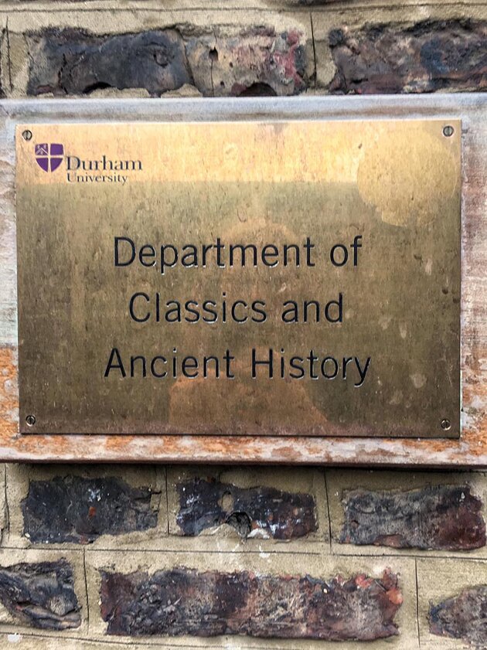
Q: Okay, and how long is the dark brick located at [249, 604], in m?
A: 0.215 metres
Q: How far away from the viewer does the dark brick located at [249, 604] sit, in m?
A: 0.709 metres
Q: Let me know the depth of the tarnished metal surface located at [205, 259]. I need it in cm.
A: 69.7 centimetres
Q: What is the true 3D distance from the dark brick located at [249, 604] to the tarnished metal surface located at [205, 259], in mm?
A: 254 millimetres
